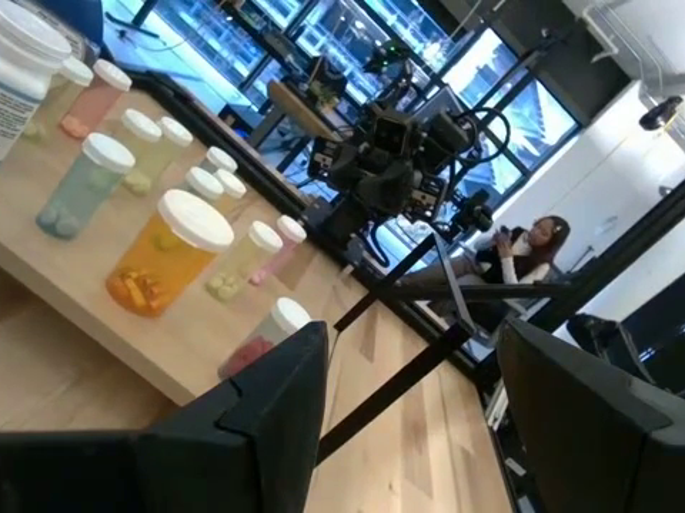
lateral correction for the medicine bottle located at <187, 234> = Left: 110mm
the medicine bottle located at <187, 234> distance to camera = 250mm
